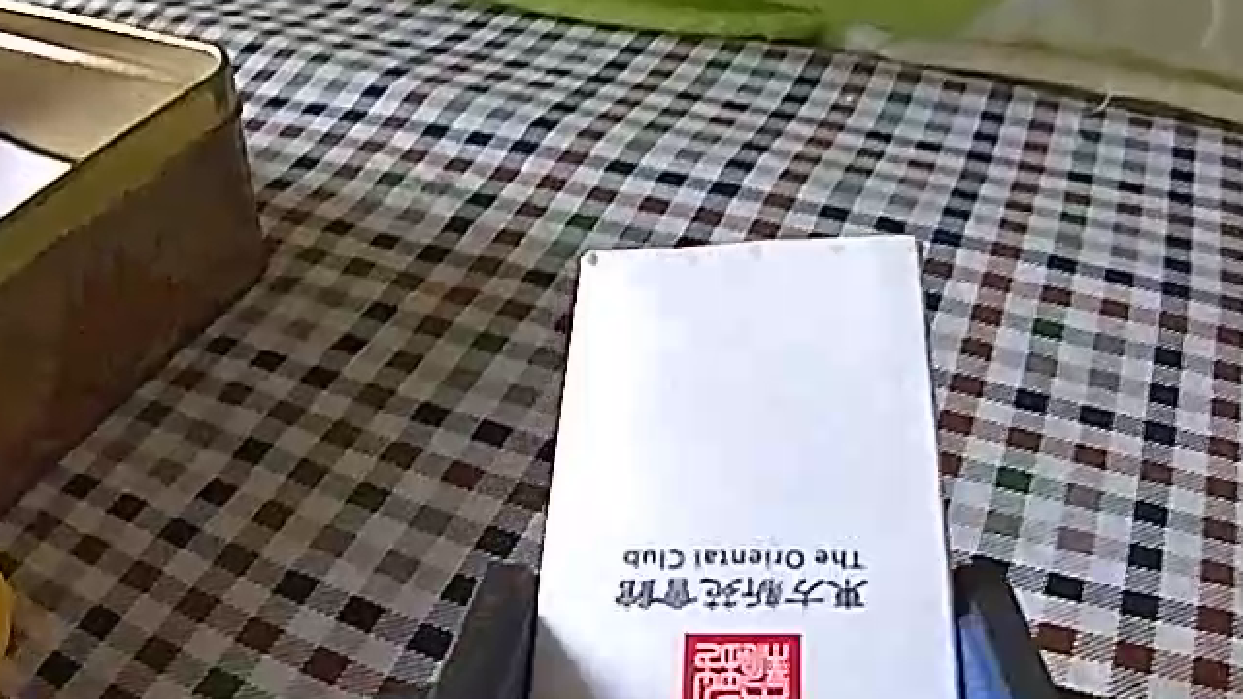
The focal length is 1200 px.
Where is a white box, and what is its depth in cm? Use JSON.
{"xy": [746, 637], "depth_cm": 10.7}
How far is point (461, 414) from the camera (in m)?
0.229
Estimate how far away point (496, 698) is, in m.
0.096
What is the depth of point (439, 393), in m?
0.233
